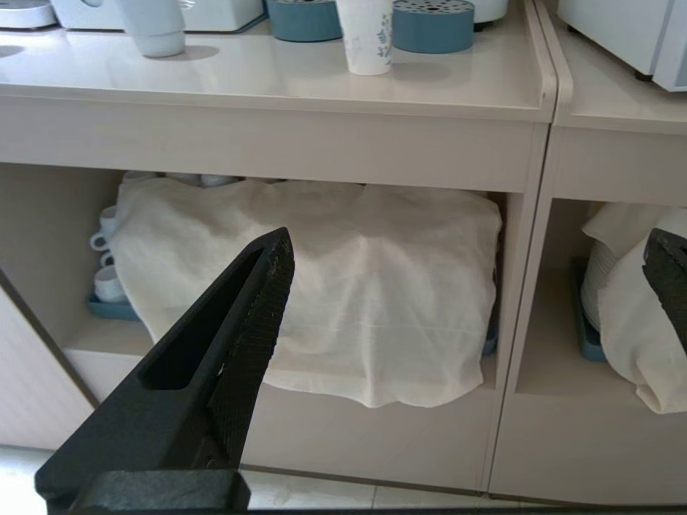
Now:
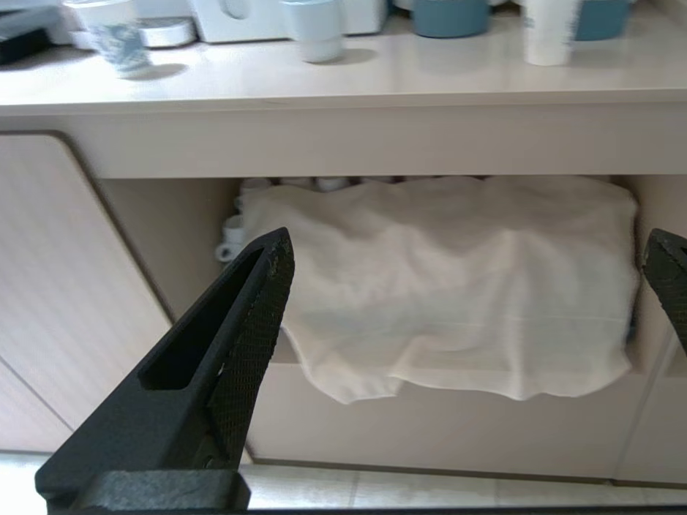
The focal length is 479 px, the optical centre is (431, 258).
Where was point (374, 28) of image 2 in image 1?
[233, 26]
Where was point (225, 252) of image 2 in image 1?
[100, 241]
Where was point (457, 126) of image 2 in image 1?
[262, 129]
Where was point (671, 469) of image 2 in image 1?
[540, 484]
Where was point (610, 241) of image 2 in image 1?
[469, 253]
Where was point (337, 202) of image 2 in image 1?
[212, 198]
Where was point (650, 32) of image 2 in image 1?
[494, 49]
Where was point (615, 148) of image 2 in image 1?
[420, 161]
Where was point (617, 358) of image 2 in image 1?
[472, 371]
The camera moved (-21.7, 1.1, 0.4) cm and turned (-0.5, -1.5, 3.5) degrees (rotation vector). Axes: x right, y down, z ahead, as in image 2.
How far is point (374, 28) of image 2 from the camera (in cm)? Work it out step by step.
Same point in image 1: (233, 26)
Lens distortion: small
With the camera's turn undone = (233, 26) rotated by (0.5, 1.5, -3.5) degrees = (233, 35)
Shift in x = 233 - 374 = -141 px
Pixels from centre = 233 - 431 = -198 px
Depth = (focal length · move right - pixels from centre · move ahead) / shift = (479 · (-21.7) - (-198) · 0.4) / (-141) = (-10394.3 - (-79.2)) / (-141) = -10315.1 / (-141) = 73.2 cm
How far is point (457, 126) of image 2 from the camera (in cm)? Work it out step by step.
Same point in image 1: (262, 129)
Lens distortion: small
With the camera's turn undone = (262, 129) rotated by (0.5, 1.5, -3.5) degrees = (268, 136)
Shift in x = 268 - 457 = -189 px
Pixels from centre = 268 - 431 = -163 px
Depth = (focal length · move right - pixels from centre · move ahead) / shift = (479 · (-21.7) - (-163) · 0.4) / (-189) = (-10394.3 - (-65.2)) / (-189) = -10329.1 / (-189) = 54.7 cm
